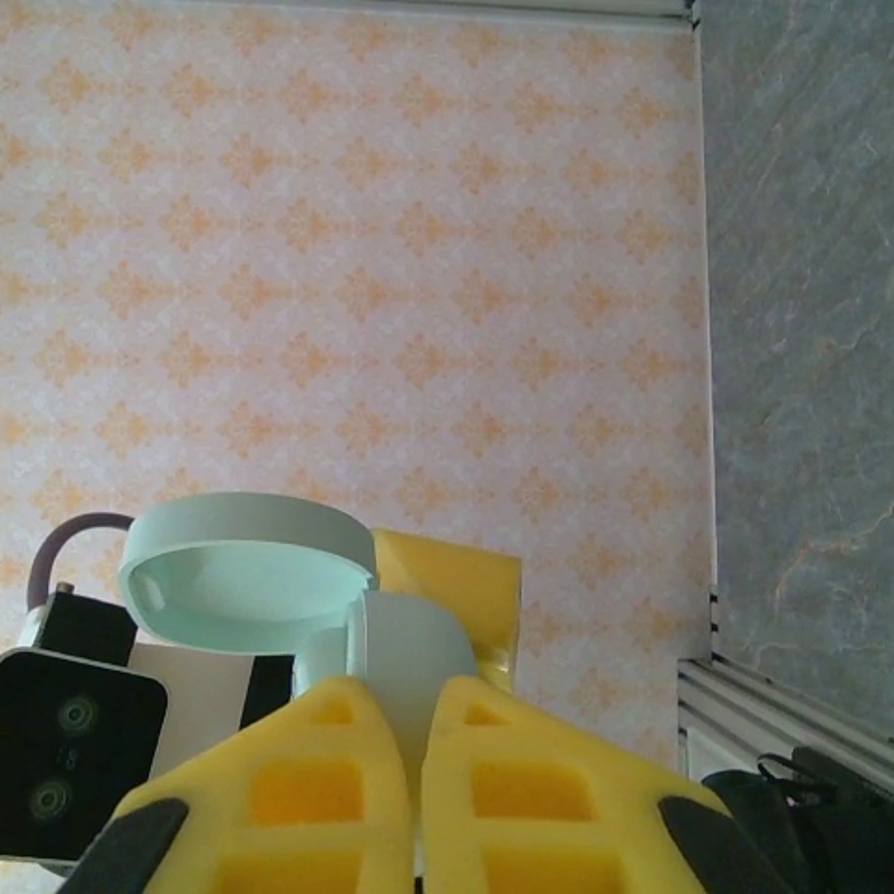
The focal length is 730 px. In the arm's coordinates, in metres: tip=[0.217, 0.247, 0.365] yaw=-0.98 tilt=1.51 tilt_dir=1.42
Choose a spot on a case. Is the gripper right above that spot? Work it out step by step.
Case: pixel (412, 643)
Spot straight below the gripper: right of the image
Error right in the image ≈ 0.005 m, after correcting for the viewing angle (in raw pixels, the point is left of the landing spot)
Error up in the image ≈ 0.009 m
Image right, in the arm's axes = (cos(yaw), sin(yaw)) = (cos(-0.98), sin(-0.98)) = (0.557, -0.830)
Image up, in the arm's axes = (-sin(yaw), cos(yaw)) = (0.830, 0.557)
Move = error right × image right + error up × image up = 0.005 × (0.557, -0.830) + 0.009 × (0.830, 0.557) = (0.010, 0.001) m
New position = tip + move = (0.217, 0.247) + (0.010, 0.001) = (0.227, 0.248) m
Length of the move = √(0.010² + 0.001²) = 0.010 m
Lined up (within 0.02 m)? 0.010 < 0.02, so yes
